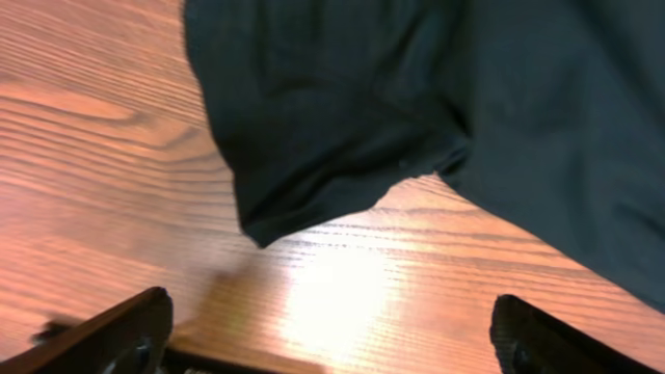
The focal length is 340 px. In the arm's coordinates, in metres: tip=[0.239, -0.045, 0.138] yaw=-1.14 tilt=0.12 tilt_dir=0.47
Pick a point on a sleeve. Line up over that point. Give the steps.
Sleeve: at (312, 136)
Spot straight below the gripper: (333, 166)
Gap right in the image ≈ -0.015 m
Gap up in the image ≈ 0.020 m
Image right, in the arm's axes = (cos(yaw), sin(yaw)) = (cos(-1.14), sin(-1.14)) = (0.418, -0.909)
Image up, in the arm's axes = (-sin(yaw), cos(yaw)) = (0.909, 0.418)
Move = gap right × image right + gap up × image up = -0.015 × (0.418, -0.909) + 0.020 × (0.909, 0.418) = (0.012, 0.022) m
New position = tip + move = (0.239, -0.045) + (0.012, 0.022) = (0.251, -0.023) m
Length of the move = √(0.012² + 0.022²) = 0.025 m
Already lined up (within 0.02 m)? 0.025 ≥ 0.02, so no
